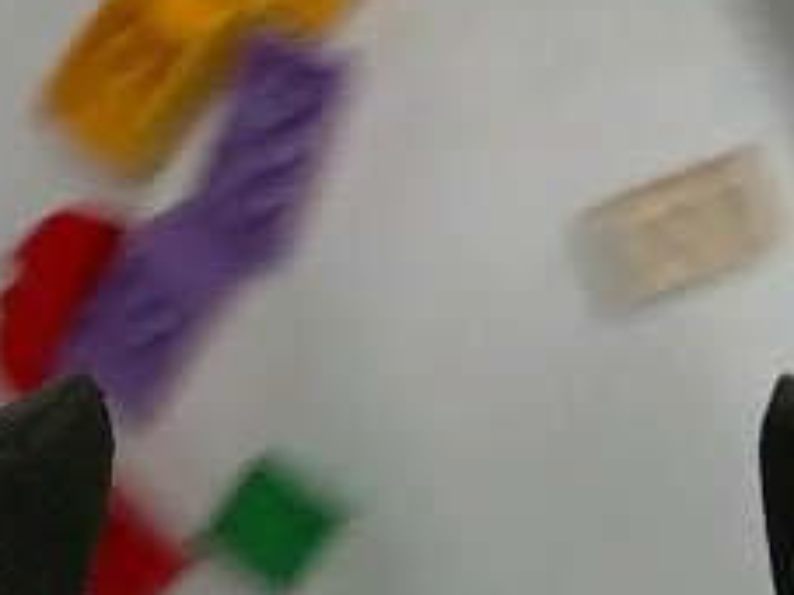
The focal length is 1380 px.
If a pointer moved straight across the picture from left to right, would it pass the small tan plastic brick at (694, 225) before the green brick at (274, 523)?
No

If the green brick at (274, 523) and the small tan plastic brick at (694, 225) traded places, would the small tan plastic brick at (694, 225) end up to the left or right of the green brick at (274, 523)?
Left

